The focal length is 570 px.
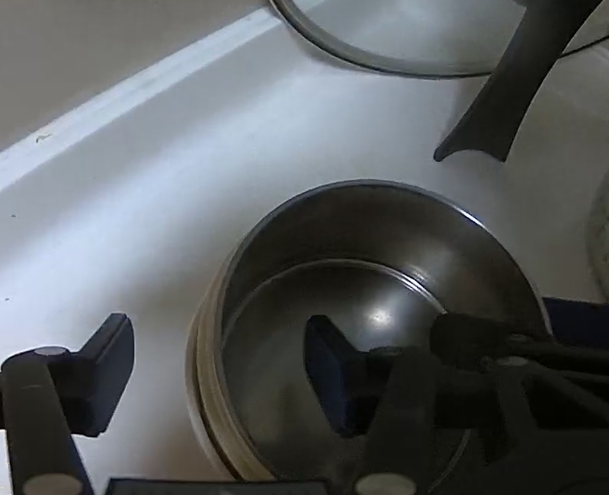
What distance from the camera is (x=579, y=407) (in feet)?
0.28

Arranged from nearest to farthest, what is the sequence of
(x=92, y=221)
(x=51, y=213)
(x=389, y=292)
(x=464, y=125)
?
1. (x=389, y=292)
2. (x=51, y=213)
3. (x=92, y=221)
4. (x=464, y=125)

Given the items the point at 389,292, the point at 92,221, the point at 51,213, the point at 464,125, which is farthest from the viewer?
the point at 464,125

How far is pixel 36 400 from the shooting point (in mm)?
81

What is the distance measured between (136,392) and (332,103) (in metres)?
0.24

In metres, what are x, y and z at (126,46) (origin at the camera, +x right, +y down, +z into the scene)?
(-0.083, -0.095, 0.247)

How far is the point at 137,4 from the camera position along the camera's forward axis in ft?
0.77

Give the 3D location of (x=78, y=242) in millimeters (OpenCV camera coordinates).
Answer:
(-112, -1, 267)

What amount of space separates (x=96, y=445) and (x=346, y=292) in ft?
0.39

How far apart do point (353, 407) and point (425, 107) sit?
327 mm

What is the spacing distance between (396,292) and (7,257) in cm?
17.5

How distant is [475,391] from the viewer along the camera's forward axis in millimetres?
96

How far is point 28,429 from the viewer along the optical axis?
0.07 meters

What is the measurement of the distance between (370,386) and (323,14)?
0.32 metres

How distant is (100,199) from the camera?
0.28 metres

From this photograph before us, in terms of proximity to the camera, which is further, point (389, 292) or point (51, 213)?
point (51, 213)

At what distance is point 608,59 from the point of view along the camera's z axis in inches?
16.45

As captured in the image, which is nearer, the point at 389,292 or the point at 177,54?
the point at 389,292

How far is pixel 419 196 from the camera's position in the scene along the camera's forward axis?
0.625 feet

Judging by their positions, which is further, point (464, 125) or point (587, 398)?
point (464, 125)

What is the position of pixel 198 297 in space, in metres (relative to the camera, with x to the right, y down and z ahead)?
(-0.050, 0.024, 0.267)

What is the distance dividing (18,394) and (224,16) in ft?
0.88

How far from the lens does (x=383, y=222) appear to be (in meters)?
0.20
